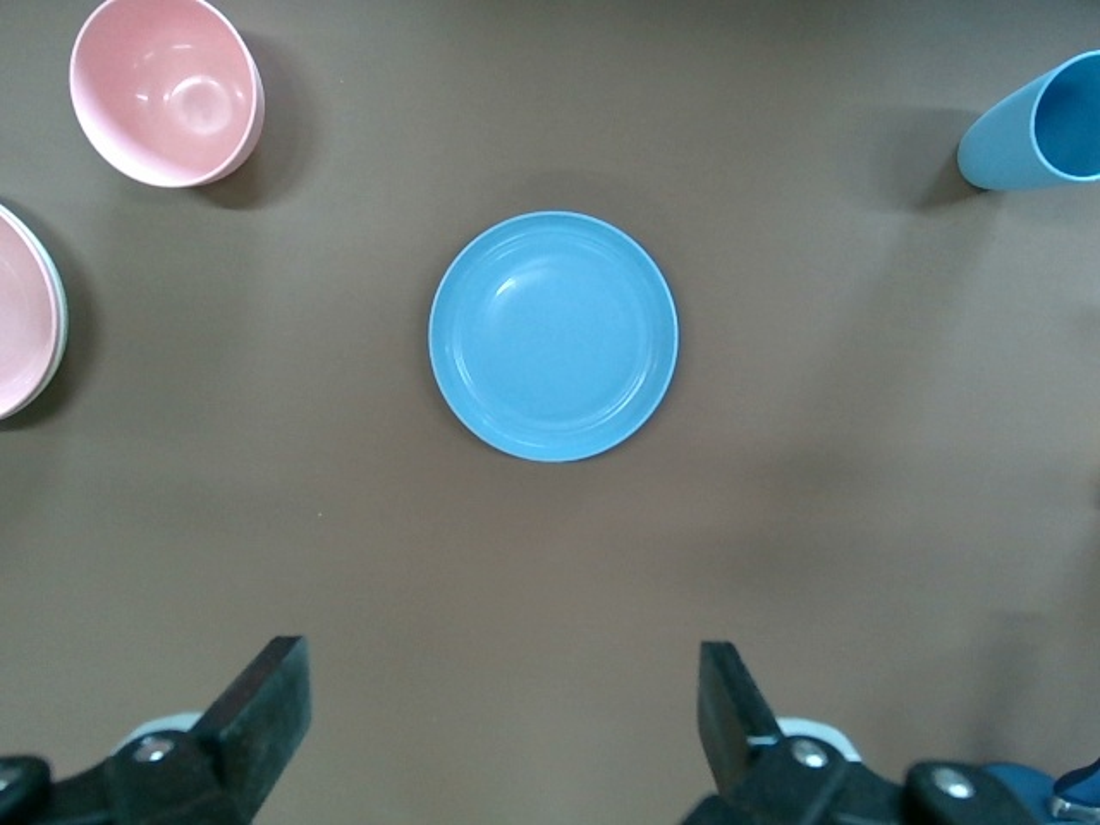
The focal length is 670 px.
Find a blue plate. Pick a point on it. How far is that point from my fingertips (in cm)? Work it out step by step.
Where the fingertips would meet: at (510, 657), depth ≈ 16.4 cm
Blue plate: at (554, 337), depth ≈ 54.9 cm
Forward = object depth − fingertip depth = 54.9 − 16.4 = 38.5 cm
Right of the fingertips ≈ 1.1 cm
Down from the fingertips ≈ -12.4 cm
Straight-line distance = √(forward² + right² + down²) = √(38.5² + 1.1² + (-12.4)²) = 40.5 cm
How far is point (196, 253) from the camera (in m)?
0.550
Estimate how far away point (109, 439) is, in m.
0.577
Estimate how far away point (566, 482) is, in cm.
57.4
